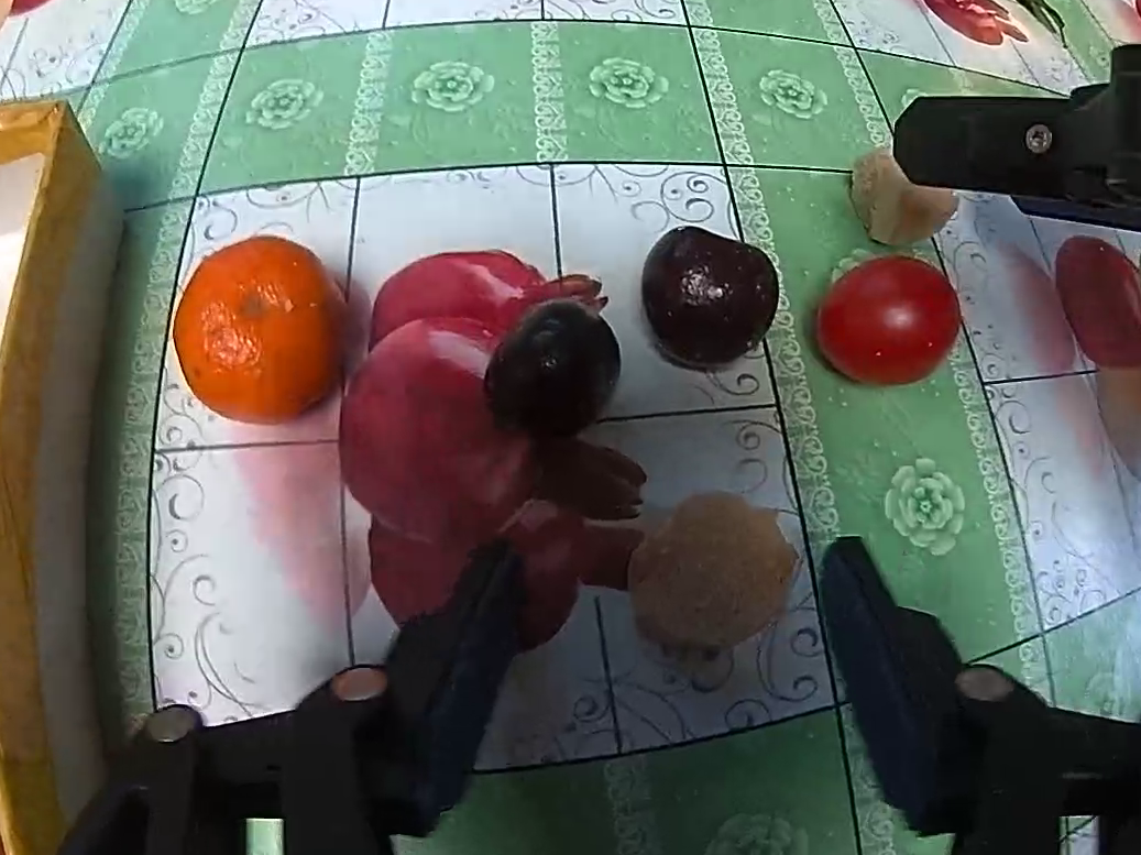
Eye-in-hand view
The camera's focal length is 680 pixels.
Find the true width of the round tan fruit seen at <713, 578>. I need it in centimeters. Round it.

~3 centimeters.

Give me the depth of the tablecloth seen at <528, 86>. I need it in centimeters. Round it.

~17 centimeters.

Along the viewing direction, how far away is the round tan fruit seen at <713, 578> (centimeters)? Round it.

~12 centimeters.

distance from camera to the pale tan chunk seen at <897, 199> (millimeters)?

~163 millimeters.

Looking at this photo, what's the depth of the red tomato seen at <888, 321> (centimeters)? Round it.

~14 centimeters.

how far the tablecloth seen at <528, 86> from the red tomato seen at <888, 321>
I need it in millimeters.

~115 millimeters.

